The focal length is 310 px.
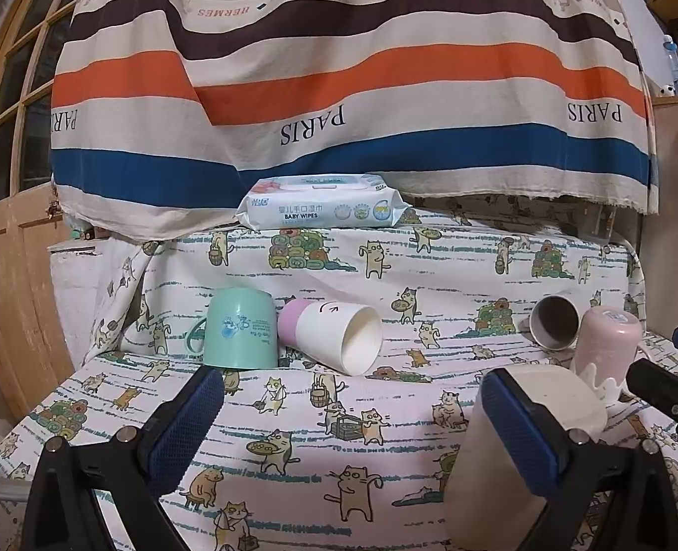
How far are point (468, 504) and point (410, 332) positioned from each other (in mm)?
301

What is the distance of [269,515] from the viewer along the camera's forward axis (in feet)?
0.49

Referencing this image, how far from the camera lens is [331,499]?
16.7 cm

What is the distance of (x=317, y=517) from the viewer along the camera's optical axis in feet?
0.50

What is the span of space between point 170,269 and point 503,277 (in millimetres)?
475

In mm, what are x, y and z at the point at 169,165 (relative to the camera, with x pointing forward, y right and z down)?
(329, -218, -140)

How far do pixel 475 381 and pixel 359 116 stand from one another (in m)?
0.39

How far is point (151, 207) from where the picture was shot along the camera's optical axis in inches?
13.19

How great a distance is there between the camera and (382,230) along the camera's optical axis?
395mm

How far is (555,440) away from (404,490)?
0.16m

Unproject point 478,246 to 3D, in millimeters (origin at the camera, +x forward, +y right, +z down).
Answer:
(401, 196, -42)

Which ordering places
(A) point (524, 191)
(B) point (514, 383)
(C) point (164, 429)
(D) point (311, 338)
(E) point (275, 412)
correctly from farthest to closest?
(A) point (524, 191) > (D) point (311, 338) > (E) point (275, 412) > (B) point (514, 383) > (C) point (164, 429)

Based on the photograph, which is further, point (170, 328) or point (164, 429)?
point (170, 328)

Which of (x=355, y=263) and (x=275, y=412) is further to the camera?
(x=355, y=263)

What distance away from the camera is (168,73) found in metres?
0.28

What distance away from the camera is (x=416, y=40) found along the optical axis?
0.35m

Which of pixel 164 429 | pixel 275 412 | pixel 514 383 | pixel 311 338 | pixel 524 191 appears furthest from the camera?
pixel 524 191

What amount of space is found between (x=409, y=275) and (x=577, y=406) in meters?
0.30

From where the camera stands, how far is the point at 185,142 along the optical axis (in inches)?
13.03

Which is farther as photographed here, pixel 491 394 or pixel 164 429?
pixel 491 394

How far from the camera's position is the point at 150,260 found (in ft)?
1.12

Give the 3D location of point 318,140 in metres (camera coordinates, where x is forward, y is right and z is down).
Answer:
(0.440, -0.032, -0.209)

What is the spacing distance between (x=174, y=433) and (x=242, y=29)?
1.642 feet
